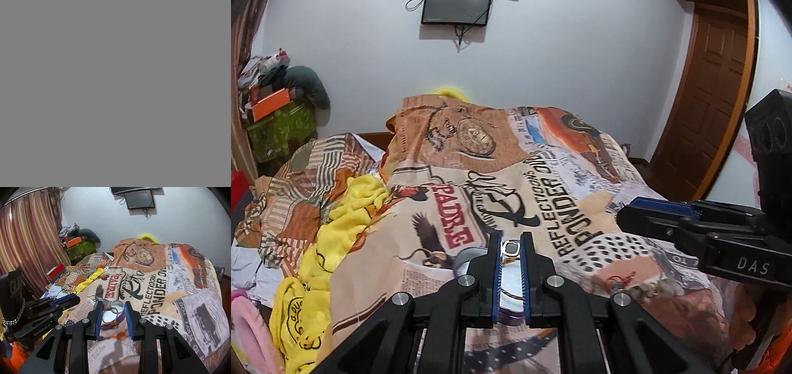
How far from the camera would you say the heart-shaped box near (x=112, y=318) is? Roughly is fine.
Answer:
The heart-shaped box near (x=112, y=318) sits 234mm from the camera.
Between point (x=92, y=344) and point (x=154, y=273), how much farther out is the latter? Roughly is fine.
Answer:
The additional distance from the camera to point (x=154, y=273), beyond point (x=92, y=344), is 166mm.
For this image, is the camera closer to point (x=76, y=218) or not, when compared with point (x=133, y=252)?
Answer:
No
